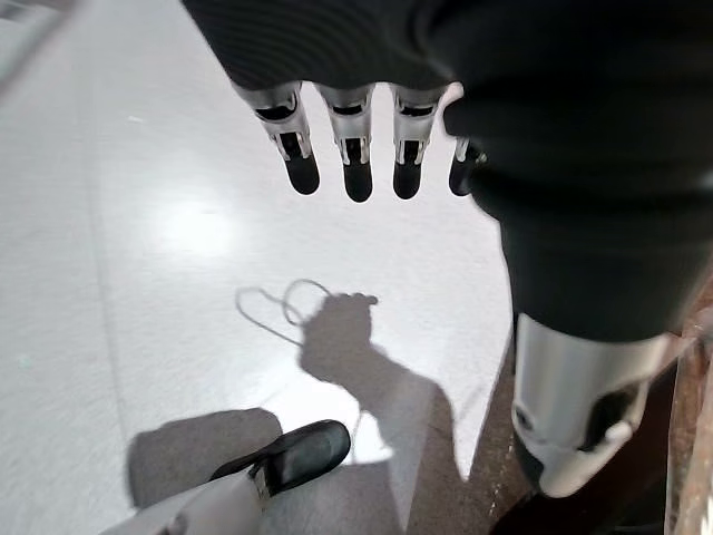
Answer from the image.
### Along the viewing direction, how far away is the spot at (77, 492) in centimetres? Number only.
43.3

### What's the camera depth reading for the spot at (192, 255) in centimetres? Number only.
53.2

### What's the distance to the spot at (227, 450) from the camera position in centimetres? Number only.
47.7

